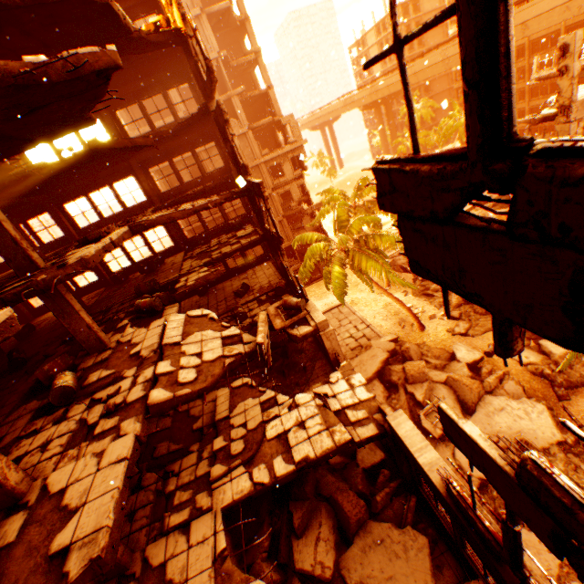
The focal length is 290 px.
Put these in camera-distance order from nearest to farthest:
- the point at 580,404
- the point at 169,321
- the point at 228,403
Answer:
the point at 169,321, the point at 228,403, the point at 580,404

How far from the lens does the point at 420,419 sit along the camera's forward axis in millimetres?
14812

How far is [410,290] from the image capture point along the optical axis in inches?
1101

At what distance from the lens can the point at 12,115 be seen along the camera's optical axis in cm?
520

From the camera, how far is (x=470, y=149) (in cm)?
173

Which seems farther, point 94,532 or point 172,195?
point 172,195

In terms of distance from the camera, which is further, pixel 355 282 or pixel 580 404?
pixel 355 282

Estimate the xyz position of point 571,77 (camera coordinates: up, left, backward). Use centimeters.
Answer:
(808, -1051, -1098)

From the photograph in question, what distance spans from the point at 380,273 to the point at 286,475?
14084mm

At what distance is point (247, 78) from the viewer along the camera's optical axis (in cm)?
3578

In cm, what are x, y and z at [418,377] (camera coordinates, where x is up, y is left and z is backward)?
(-478, -709, -1638)

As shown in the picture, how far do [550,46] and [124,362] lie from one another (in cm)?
6624

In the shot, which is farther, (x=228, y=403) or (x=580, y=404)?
(x=580, y=404)

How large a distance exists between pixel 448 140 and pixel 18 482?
9367 cm

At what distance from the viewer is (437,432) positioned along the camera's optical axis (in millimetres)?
14016

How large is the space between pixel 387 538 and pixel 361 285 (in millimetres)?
26944

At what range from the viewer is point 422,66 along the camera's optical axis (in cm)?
4581

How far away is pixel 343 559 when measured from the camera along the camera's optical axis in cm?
711

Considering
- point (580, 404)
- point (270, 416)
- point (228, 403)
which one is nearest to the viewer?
point (270, 416)

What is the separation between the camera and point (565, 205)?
1380 mm

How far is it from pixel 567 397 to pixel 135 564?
19.9 metres

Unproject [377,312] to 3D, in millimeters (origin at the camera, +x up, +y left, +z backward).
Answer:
(-1883, -7825, -26781)

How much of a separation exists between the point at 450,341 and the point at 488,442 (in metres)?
19.5
